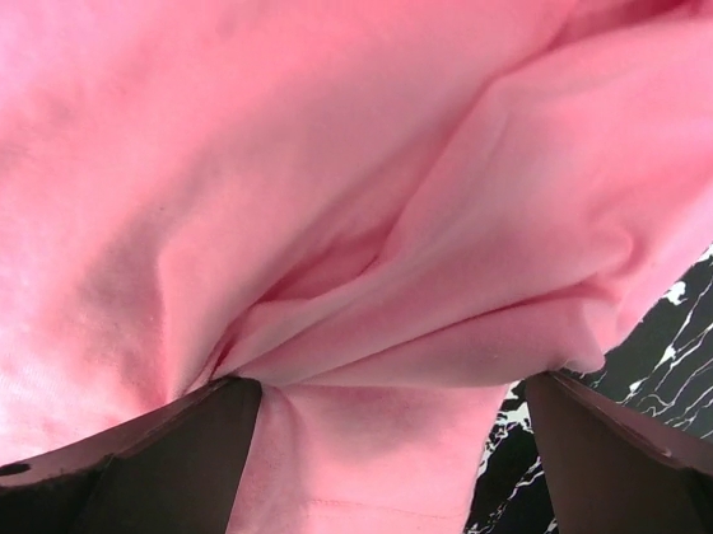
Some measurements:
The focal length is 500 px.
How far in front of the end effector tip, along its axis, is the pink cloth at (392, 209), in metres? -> 0.020
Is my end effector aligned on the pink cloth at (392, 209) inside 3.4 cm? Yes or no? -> no
